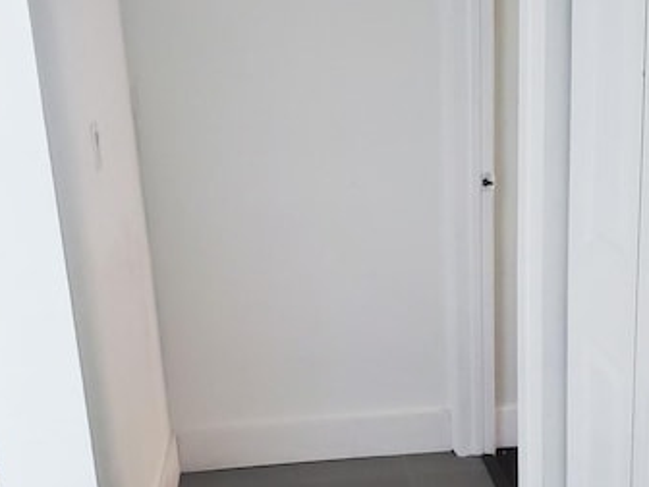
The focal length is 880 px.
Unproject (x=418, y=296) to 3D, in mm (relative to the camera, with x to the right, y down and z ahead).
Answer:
(316, 180, 2959)

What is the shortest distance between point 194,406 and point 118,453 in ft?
3.10

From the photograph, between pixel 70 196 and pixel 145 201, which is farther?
pixel 145 201

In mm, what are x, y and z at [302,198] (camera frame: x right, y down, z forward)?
(-72, -144, 2860)

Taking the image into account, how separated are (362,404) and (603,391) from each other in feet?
4.81

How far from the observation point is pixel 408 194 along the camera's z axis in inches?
113

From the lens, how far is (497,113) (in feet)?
9.13

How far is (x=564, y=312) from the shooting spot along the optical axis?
1.82m

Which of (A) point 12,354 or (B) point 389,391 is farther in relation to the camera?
(B) point 389,391

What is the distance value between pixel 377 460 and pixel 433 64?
1.33 m

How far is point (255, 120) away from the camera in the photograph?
110 inches

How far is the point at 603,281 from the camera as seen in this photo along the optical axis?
5.25 ft

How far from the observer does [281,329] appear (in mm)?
2941

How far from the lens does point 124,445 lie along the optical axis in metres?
2.10

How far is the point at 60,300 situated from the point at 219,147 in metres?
1.19

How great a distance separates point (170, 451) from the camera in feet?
9.34

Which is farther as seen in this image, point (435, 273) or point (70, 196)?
point (435, 273)

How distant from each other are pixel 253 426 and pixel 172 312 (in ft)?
1.59

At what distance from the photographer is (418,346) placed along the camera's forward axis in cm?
299

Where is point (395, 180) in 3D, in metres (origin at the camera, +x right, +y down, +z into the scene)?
(0.23, -0.20, 2.87)

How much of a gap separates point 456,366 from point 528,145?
4.29 ft
